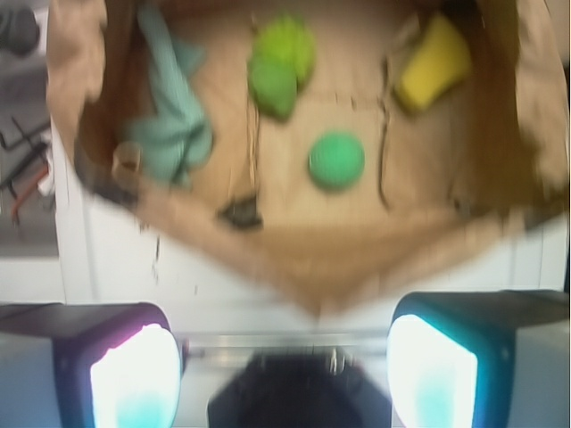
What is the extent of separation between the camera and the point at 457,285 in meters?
0.230

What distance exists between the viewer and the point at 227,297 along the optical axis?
235 mm

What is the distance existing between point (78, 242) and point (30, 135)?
0.110m

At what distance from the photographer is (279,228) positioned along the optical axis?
23.5cm

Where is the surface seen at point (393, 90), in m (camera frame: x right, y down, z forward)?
(0.096, -0.100, 0.226)

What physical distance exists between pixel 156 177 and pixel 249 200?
0.234 ft

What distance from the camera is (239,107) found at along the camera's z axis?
0.772ft

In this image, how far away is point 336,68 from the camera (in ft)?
0.756

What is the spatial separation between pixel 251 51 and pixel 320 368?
0.839 feet

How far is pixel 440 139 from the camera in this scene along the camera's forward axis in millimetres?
228

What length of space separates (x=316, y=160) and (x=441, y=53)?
11.8 centimetres

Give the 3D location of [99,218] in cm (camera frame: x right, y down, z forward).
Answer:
(-14.4, 0.1, 24.1)

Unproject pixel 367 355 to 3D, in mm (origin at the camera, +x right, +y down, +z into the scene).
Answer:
(76, 109, 229)

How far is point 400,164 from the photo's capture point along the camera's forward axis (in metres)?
0.231

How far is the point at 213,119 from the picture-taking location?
0.237 metres

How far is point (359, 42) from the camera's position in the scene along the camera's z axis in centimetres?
22.7

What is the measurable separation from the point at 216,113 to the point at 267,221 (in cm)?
9.7

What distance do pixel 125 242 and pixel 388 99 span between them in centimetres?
24.2
